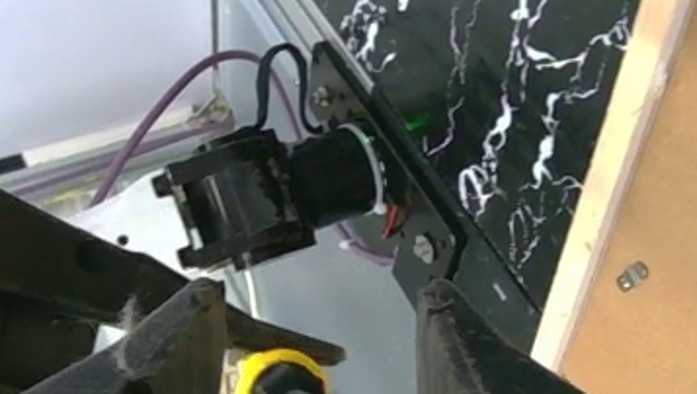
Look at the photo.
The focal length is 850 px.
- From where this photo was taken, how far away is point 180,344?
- 108 millimetres
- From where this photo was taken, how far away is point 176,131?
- 887 millimetres
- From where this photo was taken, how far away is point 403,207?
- 579 millimetres
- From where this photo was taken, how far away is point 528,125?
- 423 millimetres
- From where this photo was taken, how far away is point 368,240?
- 652 millimetres
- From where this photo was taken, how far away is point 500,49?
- 425 millimetres
